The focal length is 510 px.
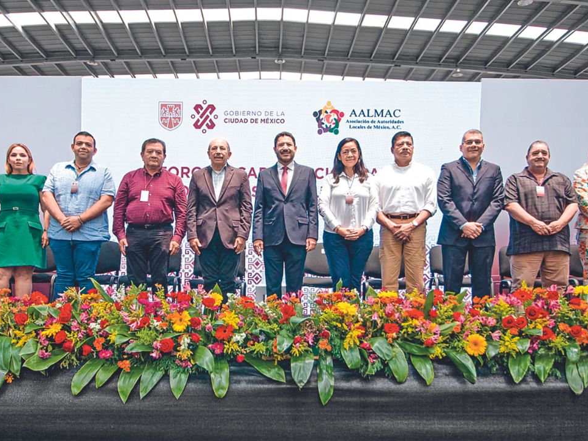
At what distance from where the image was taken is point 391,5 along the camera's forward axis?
823 cm

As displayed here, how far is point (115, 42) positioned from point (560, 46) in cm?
822

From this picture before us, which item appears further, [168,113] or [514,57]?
[514,57]

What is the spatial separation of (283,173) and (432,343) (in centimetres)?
208

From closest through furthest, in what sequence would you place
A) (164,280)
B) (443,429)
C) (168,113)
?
(443,429)
(164,280)
(168,113)

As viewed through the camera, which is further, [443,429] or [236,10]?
[236,10]

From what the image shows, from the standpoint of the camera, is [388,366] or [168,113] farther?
[168,113]

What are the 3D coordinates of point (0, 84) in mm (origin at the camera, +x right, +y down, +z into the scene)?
(-2707, -1260, 4551)

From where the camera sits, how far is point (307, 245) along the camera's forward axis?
3439mm

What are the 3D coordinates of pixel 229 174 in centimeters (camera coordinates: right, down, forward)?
(-43, -31, 344)

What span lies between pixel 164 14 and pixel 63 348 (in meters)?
7.96

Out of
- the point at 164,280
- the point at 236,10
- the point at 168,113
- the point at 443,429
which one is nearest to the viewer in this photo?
the point at 443,429

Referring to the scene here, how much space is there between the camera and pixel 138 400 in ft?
4.85

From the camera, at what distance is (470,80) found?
12273 millimetres

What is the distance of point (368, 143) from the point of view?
476 centimetres

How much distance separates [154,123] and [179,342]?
11.2 feet

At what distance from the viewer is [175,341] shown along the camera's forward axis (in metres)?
1.59

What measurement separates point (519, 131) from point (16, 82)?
15.3 ft

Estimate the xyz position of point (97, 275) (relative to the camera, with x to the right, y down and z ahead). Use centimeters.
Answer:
(-176, 49, 445)

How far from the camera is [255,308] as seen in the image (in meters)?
1.73

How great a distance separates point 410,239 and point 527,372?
6.28 ft

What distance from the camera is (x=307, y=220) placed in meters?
3.45

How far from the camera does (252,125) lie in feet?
15.3
